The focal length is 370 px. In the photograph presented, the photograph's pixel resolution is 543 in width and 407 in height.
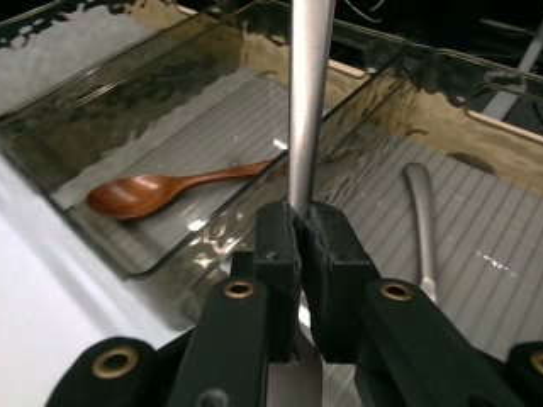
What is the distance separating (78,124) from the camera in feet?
0.953

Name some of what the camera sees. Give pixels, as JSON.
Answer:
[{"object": "metal utensil", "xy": [309, 94]}]

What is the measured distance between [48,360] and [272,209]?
0.206 metres

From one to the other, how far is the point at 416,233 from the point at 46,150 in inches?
11.20

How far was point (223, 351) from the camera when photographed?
0.178 ft

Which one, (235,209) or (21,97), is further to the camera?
(21,97)

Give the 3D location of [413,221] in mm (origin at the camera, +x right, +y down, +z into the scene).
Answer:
(102, 13, 269)

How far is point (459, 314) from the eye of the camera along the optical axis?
225mm

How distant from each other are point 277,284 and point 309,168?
0.113ft

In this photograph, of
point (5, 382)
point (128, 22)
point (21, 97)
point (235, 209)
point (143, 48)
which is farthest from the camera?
point (128, 22)

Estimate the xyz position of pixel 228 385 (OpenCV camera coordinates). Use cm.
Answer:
(-0.6, 2.4, 4.8)

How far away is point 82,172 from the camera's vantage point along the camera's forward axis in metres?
0.313

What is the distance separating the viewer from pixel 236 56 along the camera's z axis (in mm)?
390

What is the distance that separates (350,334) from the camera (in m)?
0.076

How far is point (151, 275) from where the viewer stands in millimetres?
170

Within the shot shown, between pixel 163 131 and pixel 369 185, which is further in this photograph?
pixel 163 131

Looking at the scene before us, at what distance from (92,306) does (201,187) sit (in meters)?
0.115

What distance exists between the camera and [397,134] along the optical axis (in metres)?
0.309
